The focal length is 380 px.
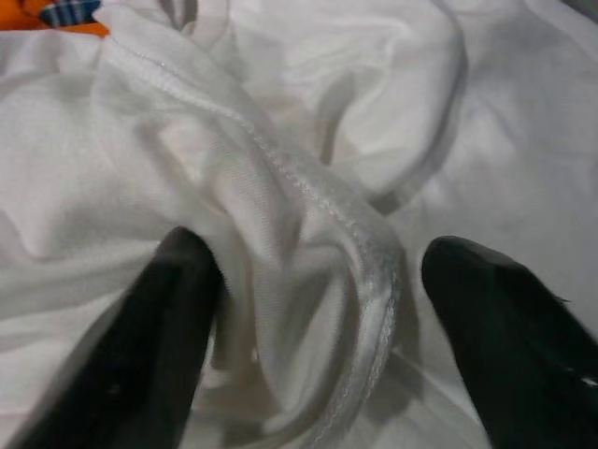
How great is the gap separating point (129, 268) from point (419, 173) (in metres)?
0.09

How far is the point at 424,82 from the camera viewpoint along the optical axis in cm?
12.6

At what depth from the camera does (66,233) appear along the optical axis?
0.09m

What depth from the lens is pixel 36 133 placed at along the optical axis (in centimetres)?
9.9

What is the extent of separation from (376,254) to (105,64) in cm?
9.9

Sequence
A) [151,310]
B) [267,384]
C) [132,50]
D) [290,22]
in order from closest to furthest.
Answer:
1. [151,310]
2. [267,384]
3. [132,50]
4. [290,22]

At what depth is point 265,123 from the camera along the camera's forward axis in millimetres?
100

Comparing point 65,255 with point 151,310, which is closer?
point 151,310

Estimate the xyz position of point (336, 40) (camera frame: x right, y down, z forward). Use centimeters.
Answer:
(1.3, -7.0, 14.4)

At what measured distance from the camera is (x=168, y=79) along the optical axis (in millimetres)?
107

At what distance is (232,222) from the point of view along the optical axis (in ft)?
0.27

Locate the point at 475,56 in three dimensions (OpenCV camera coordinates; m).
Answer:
(0.062, -0.060, 0.136)

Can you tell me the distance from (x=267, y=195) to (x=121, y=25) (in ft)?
0.30

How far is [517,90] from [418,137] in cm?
4.6

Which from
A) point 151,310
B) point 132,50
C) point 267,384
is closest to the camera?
point 151,310

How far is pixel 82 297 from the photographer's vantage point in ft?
0.31

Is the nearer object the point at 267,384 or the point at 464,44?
the point at 267,384

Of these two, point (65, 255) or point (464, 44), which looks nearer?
point (65, 255)

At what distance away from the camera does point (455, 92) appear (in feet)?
0.43

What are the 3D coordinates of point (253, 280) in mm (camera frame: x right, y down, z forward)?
(-10, 12, 84)

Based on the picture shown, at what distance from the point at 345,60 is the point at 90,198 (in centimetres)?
9.7

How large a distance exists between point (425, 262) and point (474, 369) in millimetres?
29

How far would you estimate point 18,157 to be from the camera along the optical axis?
0.319 feet
